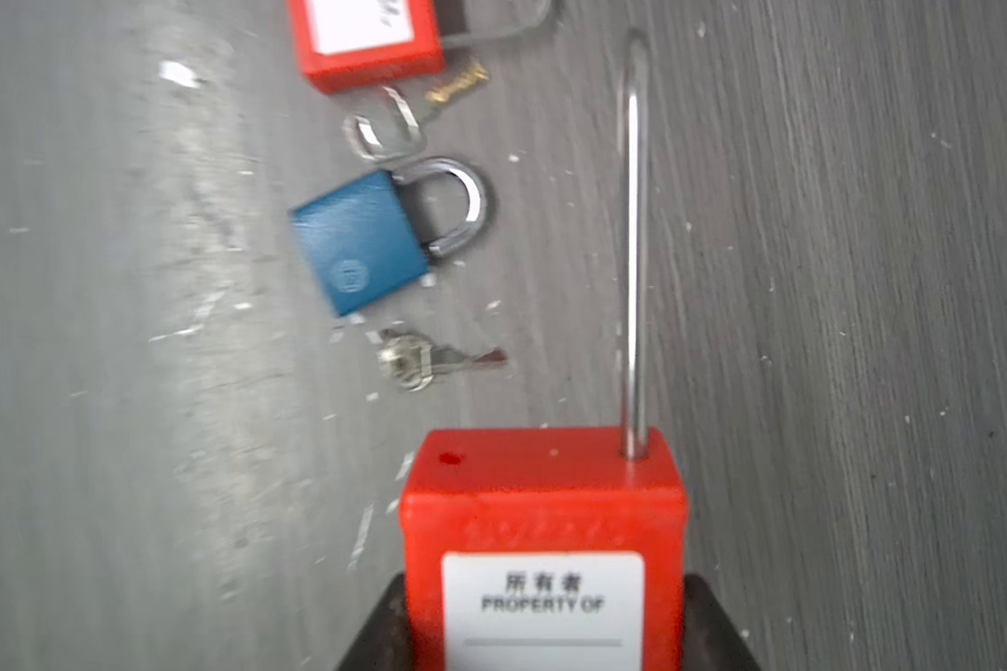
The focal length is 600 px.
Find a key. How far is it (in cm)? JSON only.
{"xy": [410, 359], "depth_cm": 21.3}
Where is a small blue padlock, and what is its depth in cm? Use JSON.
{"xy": [363, 248], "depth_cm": 19.9}
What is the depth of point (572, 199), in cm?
21.9
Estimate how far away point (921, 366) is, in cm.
22.9
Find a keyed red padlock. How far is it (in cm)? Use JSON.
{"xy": [363, 11], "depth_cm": 19.5}
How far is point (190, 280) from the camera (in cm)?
20.8
